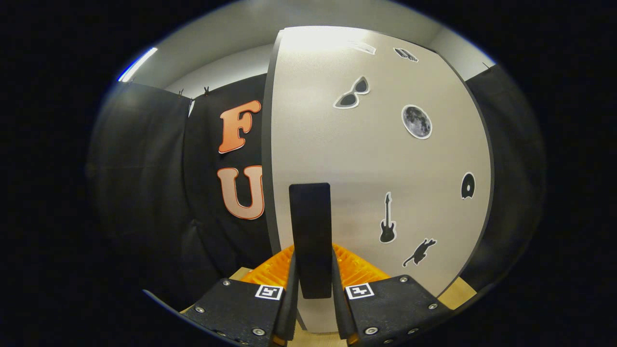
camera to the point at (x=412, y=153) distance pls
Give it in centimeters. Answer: 14.2 cm
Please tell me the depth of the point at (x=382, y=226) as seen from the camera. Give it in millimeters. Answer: 148 mm
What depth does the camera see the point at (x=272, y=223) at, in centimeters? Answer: 14.8 cm
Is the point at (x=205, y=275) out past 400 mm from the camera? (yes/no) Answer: yes
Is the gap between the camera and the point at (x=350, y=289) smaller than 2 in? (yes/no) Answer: no
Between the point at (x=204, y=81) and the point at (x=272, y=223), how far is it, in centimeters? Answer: 126.2 cm
